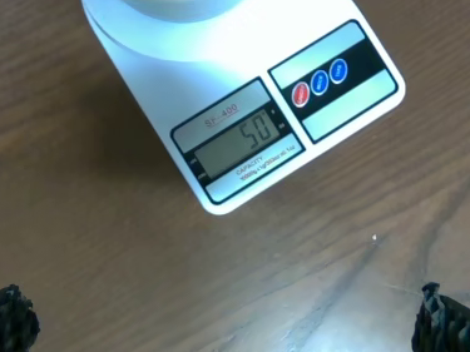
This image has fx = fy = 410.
### Give your best guess for how wide the display at column 247, row 137 is.
(A) 0.036 m
(B) 0.020 m
B

### Length of the display at column 247, row 137 (longest side)?
(A) 0.208 m
(B) 0.026 m
(C) 0.104 m
(D) 0.052 m
D

### Looking at this photo, what's the depth of the display at column 247, row 137?
(A) 0.557 m
(B) 0.255 m
B

